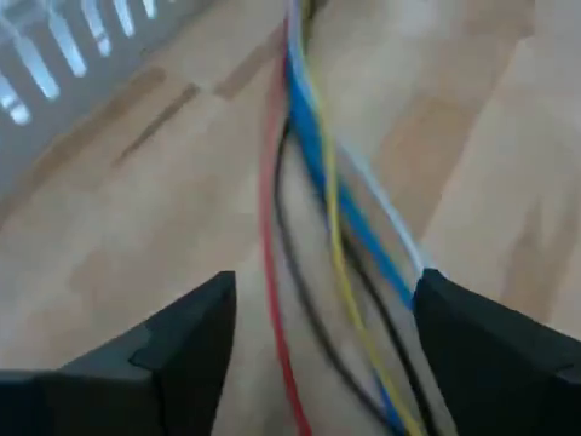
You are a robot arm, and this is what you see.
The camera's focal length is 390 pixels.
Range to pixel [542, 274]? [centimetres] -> 12.6cm
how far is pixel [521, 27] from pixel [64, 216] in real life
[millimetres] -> 216mm
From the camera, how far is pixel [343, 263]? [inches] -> 4.9in
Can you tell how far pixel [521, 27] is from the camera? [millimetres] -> 188mm
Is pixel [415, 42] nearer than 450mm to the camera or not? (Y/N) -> Y
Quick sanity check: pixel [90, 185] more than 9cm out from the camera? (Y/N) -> Y
